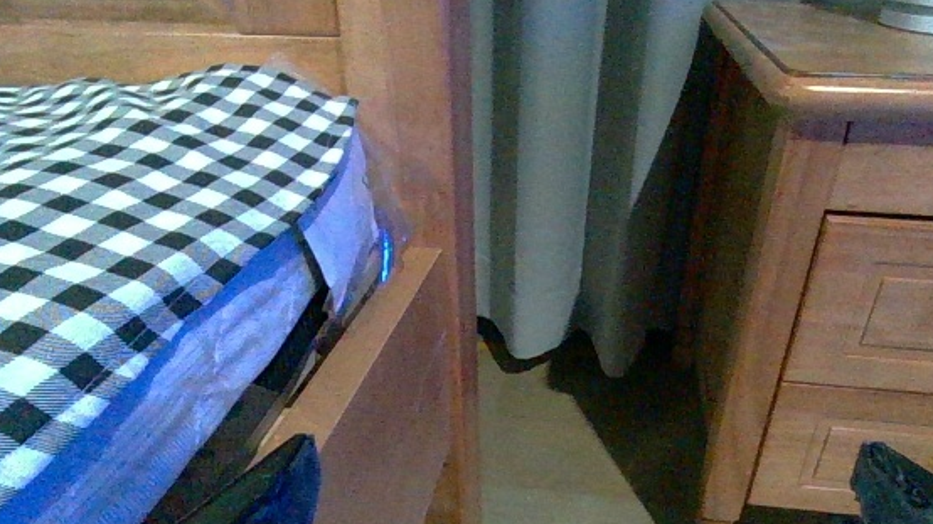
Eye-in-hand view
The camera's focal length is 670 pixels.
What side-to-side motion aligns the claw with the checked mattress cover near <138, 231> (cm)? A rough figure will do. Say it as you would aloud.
left: fourteen centimetres
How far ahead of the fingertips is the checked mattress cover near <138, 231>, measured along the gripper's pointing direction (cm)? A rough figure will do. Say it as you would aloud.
fourteen centimetres
